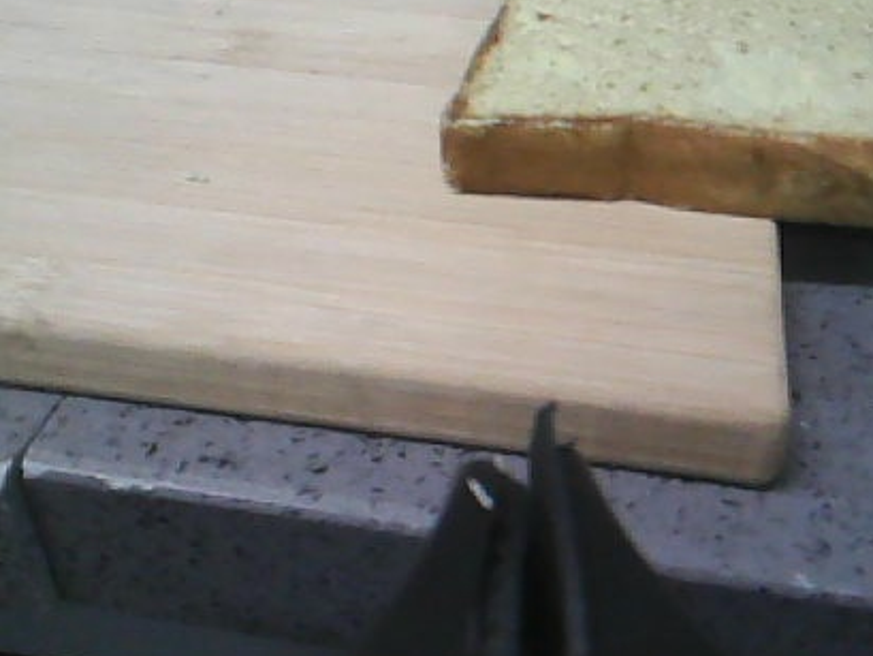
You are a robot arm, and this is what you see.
**Taking x to grow rightward, would the offset dx = x_centre - x_object for the wooden cutting board at [133, 125] be negative or positive?**
positive

**If this photo were printed on thin paper, held up to a light and viewed from the back, on which side would the wooden cutting board at [133, 125] be: right or left?**
right

